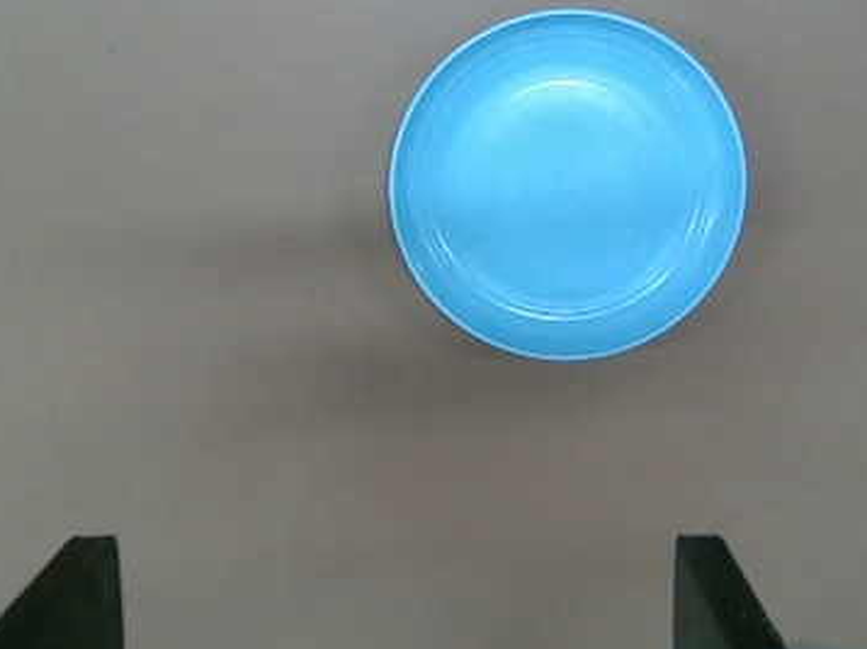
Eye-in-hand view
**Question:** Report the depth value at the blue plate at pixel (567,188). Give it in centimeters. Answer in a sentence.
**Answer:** Its depth is about 53.8 cm.

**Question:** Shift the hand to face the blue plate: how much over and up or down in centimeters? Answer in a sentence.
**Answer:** The offset is 7.1 cm right and 3.6 cm up.

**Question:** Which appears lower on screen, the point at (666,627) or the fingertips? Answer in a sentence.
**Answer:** In the frame, the point at (666,627) appears lower than the fingertips.

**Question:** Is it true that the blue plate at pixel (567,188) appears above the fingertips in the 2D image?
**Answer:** Yes.

